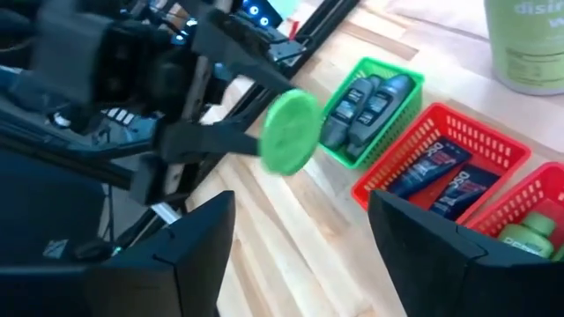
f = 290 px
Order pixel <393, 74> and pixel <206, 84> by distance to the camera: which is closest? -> pixel <206, 84>
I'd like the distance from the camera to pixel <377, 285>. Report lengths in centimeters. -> 35.4
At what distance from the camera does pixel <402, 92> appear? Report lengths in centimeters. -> 37.0
